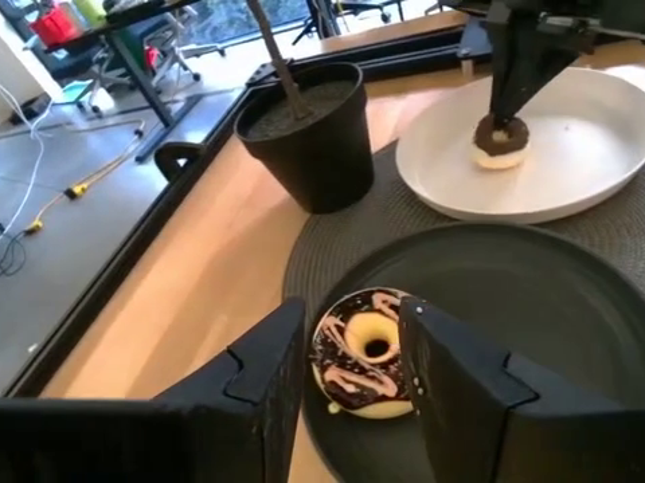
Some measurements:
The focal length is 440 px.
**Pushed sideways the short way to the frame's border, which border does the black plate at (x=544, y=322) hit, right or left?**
right

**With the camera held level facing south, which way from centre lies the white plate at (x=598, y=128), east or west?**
west

